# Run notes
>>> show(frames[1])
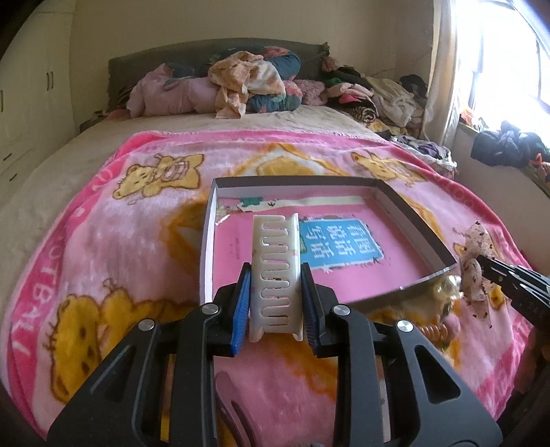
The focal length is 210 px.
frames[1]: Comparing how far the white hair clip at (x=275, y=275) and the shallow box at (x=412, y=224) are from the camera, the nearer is the white hair clip.
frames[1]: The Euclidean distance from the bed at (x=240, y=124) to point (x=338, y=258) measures seven hundred forty-seven millimetres.
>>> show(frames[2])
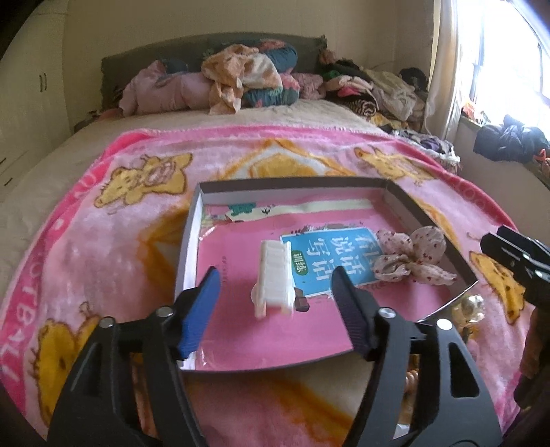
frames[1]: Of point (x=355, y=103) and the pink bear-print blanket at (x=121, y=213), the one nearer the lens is the pink bear-print blanket at (x=121, y=213).
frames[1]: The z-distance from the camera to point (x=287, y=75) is one thousand one hundred ten millimetres.
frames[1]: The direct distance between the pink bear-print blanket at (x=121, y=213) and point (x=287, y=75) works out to one thousand two hundred sixty-two millimetres.
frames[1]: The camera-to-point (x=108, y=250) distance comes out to two hundred twenty millimetres.
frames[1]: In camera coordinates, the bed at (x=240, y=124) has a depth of eight hundred ten millimetres.
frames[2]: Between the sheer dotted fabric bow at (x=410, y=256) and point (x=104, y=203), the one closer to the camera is the sheer dotted fabric bow at (x=410, y=256).
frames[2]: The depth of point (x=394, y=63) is one thousand five hundred forty-five millimetres.
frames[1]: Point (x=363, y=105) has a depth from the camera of one thousand three hundred sixty-two millimetres.
